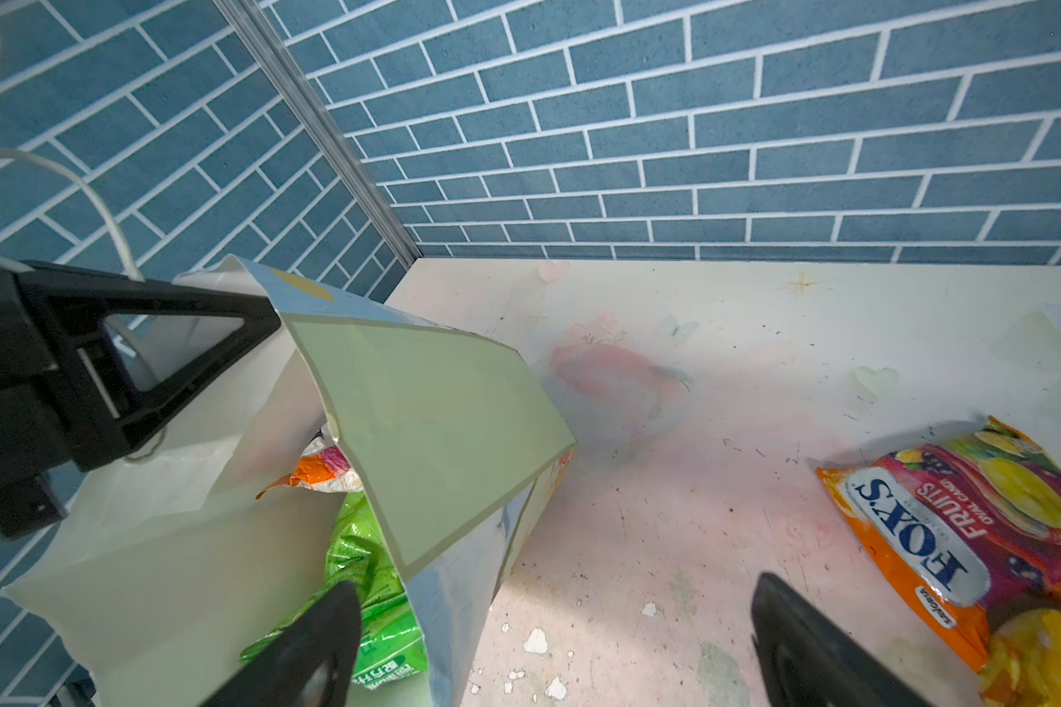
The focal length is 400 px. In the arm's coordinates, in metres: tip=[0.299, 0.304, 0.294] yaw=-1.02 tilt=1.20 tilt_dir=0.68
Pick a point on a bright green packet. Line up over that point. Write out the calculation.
Bright green packet: at (392, 649)
Spot straight below the gripper: (668, 693)
Error right in the image ≈ -0.135 m
Error up in the image ≈ 0.013 m
Image right, in the arm's axes = (cos(yaw), sin(yaw)) = (cos(-1.02), sin(-1.02)) = (0.523, -0.852)
Image up, in the arm's axes = (-sin(yaw), cos(yaw)) = (0.852, 0.523)
Move = error right · image right + error up · image up = -0.135 · (0.523, -0.852) + 0.013 · (0.852, 0.523) = (-0.060, 0.122) m
New position = tip + move = (0.299, 0.304) + (-0.060, 0.122) = (0.239, 0.426) m
Length of the move = √((-0.060)² + 0.122²) = 0.136 m
Already lined up (within 0.02 m)? 0.136 ≥ 0.02, so no
